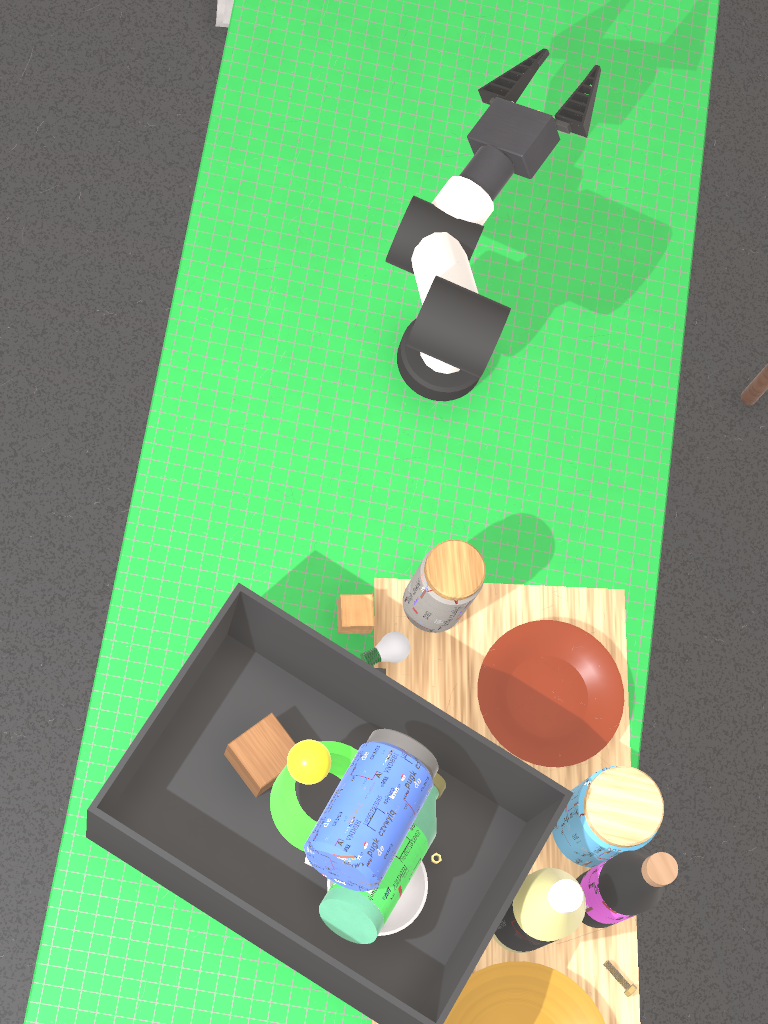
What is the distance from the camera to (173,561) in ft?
6.640

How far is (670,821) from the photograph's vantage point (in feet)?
9.807

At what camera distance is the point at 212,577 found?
2025 mm

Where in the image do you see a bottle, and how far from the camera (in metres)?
(542,911), 1.798 metres

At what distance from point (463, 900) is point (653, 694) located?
45.38 inches

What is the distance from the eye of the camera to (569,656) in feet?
6.727

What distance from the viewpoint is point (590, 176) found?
224.6 cm

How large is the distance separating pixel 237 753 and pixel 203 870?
0.125 metres

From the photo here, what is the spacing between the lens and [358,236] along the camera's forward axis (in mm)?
2176

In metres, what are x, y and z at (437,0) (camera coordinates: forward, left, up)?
(2.289, -0.064, 0.610)

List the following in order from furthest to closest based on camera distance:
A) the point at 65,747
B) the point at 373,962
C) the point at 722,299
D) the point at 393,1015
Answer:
the point at 722,299
the point at 65,747
the point at 373,962
the point at 393,1015

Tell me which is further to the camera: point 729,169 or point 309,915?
point 729,169

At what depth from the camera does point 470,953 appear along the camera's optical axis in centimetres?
180.6

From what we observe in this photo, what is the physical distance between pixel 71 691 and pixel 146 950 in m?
1.054

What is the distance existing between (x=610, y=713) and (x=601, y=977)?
272 mm

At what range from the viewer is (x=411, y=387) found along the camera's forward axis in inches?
83.42

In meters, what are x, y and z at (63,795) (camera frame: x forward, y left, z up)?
(2.859, 0.478, -0.423)

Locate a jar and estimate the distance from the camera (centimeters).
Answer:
(444, 586), 191.6 centimeters

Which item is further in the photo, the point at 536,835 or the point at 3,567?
the point at 3,567
